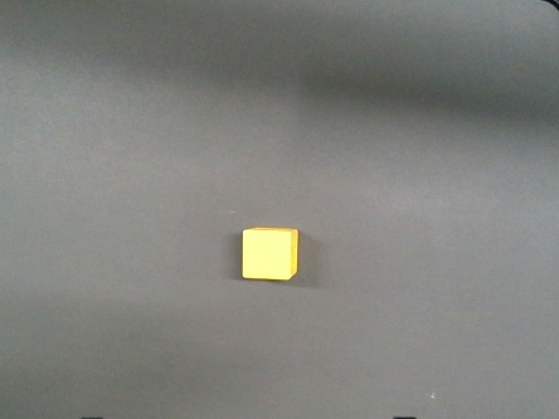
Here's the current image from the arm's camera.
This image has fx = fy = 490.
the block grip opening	54mm
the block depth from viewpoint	494mm
